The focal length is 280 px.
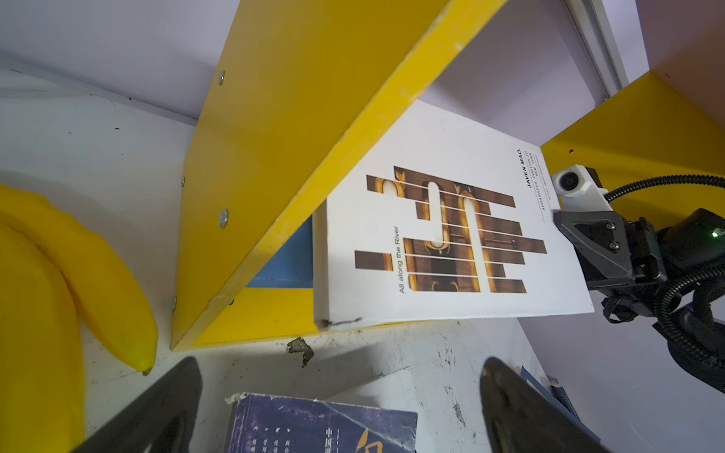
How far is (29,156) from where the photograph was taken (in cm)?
22.1

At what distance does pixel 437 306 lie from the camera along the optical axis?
169 mm

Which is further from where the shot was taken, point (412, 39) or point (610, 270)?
point (610, 270)

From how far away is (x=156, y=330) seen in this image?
0.18 metres

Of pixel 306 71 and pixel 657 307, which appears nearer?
pixel 306 71

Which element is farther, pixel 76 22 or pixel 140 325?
pixel 76 22

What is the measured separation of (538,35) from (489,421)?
1.724 ft

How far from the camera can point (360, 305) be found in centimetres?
14.2

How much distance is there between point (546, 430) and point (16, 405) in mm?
215

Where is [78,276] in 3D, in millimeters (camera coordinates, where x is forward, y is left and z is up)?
(166, 180, -30)

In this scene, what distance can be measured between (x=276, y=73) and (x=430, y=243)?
127 mm

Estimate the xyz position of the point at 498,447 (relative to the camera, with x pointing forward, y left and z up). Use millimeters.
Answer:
(93, -42, -65)

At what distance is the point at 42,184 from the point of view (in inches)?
8.59

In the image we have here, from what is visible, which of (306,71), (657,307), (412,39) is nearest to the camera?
(412,39)

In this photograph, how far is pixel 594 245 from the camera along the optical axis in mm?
288

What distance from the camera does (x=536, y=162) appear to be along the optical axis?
309 millimetres

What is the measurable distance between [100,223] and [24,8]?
212mm

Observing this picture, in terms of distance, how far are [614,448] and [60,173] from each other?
0.96m

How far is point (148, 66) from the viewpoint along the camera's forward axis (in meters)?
0.31

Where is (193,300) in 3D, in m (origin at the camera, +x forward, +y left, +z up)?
(0.191, 0.120, -0.048)

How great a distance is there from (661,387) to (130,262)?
0.86 metres

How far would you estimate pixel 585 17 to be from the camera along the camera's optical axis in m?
0.40

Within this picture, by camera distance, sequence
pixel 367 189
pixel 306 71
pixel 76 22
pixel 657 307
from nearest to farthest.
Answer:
pixel 306 71
pixel 367 189
pixel 76 22
pixel 657 307
